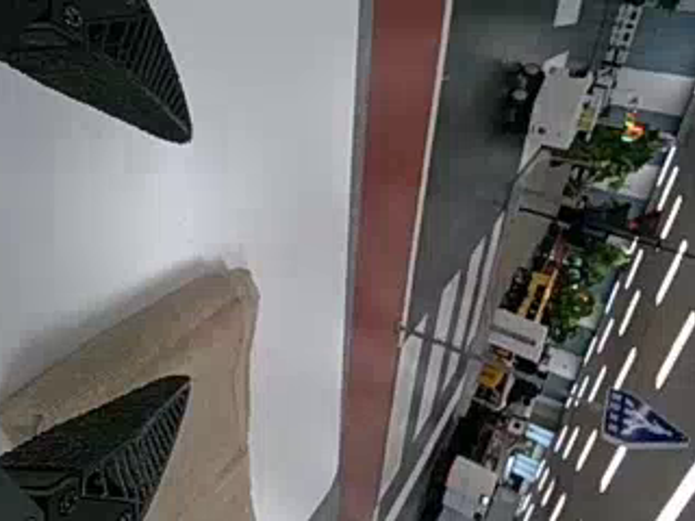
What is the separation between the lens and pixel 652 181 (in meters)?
11.694

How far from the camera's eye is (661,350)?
673.9 centimetres

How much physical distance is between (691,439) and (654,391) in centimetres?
186.0

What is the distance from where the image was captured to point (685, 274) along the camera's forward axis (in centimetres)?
691.0

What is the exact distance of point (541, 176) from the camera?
26.374ft

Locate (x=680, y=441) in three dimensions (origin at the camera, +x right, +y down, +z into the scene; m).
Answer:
(2.050, 1.118, 2.748)

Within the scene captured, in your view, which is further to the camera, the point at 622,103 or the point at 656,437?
the point at 622,103

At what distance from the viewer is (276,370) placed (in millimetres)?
525

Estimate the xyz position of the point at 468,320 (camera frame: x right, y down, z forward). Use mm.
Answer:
(1646, 813, 6320)

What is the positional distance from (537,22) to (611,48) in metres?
9.355

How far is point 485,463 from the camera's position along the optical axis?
29.360 ft

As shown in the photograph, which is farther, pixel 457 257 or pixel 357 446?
pixel 457 257

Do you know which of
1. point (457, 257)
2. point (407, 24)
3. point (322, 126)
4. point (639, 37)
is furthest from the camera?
point (639, 37)

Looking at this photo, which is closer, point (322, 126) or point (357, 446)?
point (322, 126)

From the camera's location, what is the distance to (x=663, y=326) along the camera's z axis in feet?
23.305

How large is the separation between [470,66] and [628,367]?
7.351 m

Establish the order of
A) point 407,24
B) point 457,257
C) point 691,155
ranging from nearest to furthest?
point 407,24
point 457,257
point 691,155

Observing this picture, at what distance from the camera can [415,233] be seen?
3402mm

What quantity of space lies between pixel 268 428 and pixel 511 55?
182.61 inches

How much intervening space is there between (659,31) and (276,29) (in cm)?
1492.0

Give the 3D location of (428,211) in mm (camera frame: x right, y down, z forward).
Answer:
(620, -370, 3532)

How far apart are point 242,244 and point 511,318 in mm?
7644

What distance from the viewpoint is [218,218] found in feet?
1.231
